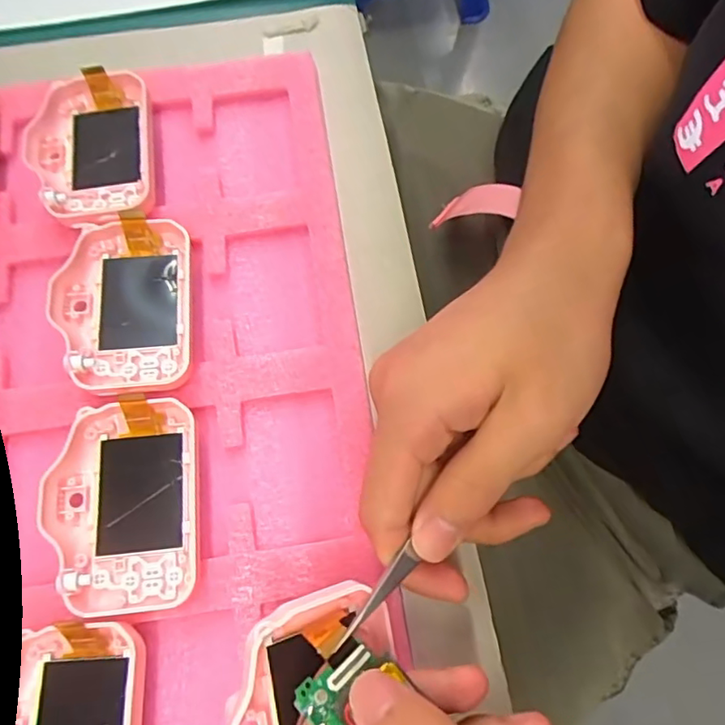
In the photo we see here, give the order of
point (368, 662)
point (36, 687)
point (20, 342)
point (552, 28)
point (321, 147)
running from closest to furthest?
point (368, 662), point (36, 687), point (20, 342), point (321, 147), point (552, 28)

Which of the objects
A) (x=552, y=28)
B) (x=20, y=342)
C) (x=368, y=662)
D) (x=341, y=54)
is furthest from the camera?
(x=552, y=28)

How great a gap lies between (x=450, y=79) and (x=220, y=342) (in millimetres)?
1311

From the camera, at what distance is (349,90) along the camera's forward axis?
1.064ft

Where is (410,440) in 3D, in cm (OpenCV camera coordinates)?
(1.7, 2.7, 19.9)

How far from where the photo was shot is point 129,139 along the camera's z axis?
29.5 centimetres

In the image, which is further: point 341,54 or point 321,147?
point 341,54

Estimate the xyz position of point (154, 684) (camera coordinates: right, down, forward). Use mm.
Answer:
(-84, 129, 229)

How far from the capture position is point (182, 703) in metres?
0.228

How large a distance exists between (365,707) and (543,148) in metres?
0.246

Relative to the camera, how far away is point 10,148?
0.997 ft

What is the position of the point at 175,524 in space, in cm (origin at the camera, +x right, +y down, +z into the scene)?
(-7.8, 6.7, 23.8)

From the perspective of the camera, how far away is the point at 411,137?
1.502 ft

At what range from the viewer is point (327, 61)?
33.0 cm

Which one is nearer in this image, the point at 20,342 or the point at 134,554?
the point at 134,554

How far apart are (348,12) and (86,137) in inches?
6.71

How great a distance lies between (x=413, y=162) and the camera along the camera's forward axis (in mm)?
455

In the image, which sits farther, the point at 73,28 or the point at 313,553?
the point at 73,28

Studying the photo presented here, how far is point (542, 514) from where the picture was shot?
229 millimetres

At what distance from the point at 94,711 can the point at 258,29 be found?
1.176 feet

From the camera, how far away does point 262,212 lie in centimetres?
28.8

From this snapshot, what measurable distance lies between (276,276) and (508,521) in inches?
6.23

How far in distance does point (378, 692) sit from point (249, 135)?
10.74 inches
